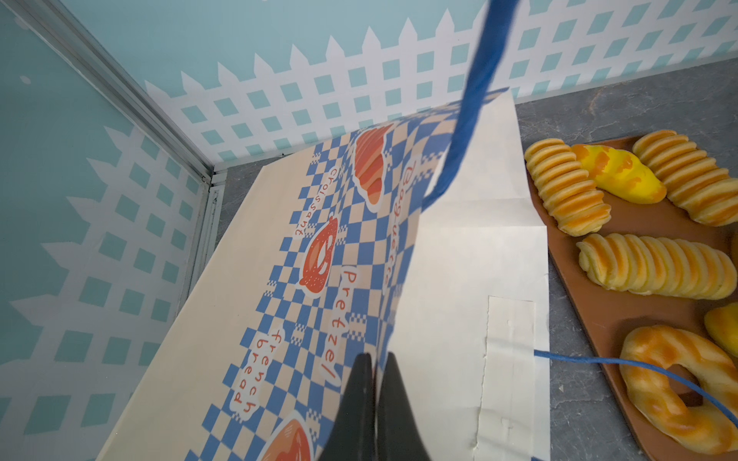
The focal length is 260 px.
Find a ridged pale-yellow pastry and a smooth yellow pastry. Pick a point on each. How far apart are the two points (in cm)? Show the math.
Ridged pale-yellow pastry: at (570, 194), depth ≈ 35.3 cm
Smooth yellow pastry: at (619, 173), depth ≈ 36.4 cm
Difference across the image ≈ 8.3 cm
Depth difference = 36.4 − 35.3 = 1.1 cm
Straight-line distance = √(difference across the image² + depth difference²) = √(8.3² + 1.1²) = 8.4 cm
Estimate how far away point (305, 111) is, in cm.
48.7
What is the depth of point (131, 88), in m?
0.394
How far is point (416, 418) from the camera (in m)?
0.246
